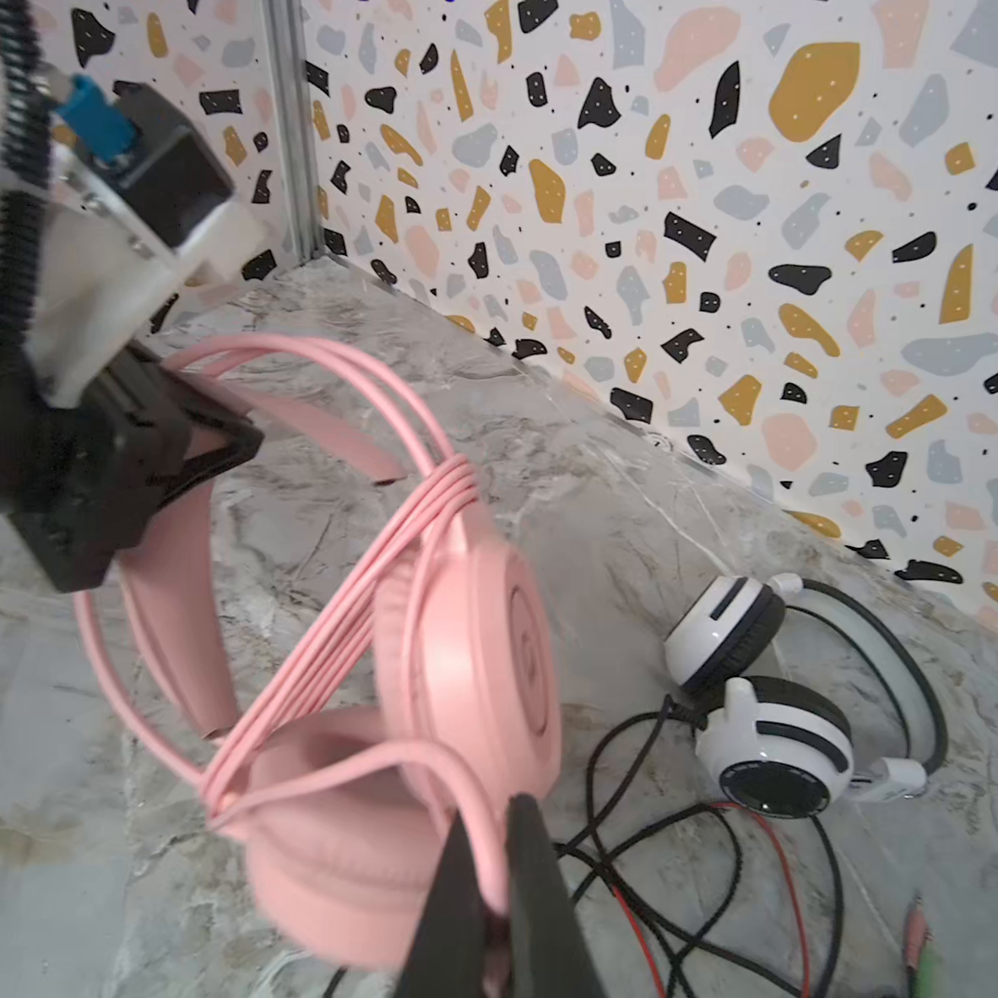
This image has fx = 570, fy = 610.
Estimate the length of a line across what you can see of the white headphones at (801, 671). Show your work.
True span ≈ 17.6 cm
Opposite edges: (782, 575), (828, 804)
Span in pixels = √((828 - 782)² + (804 - 575)²) = 234 px
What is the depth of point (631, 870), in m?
0.38
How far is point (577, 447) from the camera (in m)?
0.64
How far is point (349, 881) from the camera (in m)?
0.17
